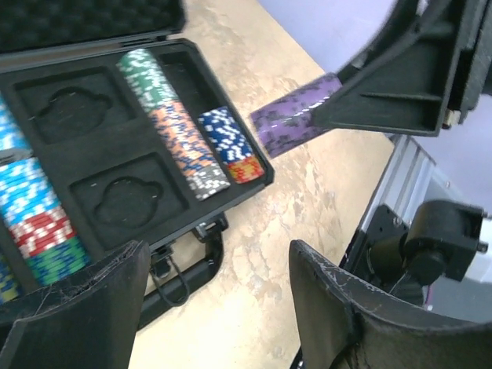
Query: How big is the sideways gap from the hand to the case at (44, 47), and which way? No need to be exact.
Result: My estimate is 7 in left.
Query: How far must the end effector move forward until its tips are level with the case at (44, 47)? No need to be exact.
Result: It's 10 in.
